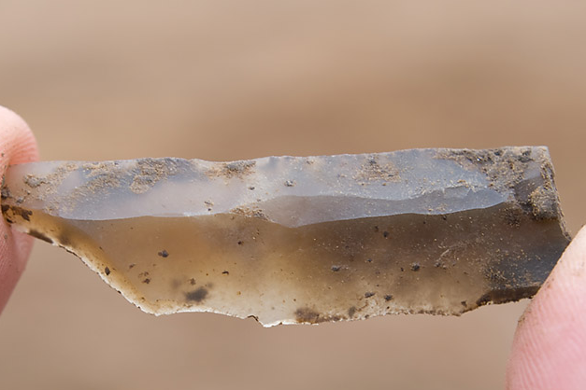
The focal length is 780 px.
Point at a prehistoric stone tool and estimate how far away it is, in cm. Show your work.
Pixel: (306, 231)
Endpoints: (7, 217), (567, 236)
Size in the image = √((567 - 7)² + (236 - 217)²) = 560 px
Actual size ≈ 5.5 cm
Depth = focal length · actual size / size in the image = 780 · 5.5 / 560 = 7.7 cm
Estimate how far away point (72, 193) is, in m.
0.08
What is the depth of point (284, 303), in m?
0.08
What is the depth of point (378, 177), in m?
0.08
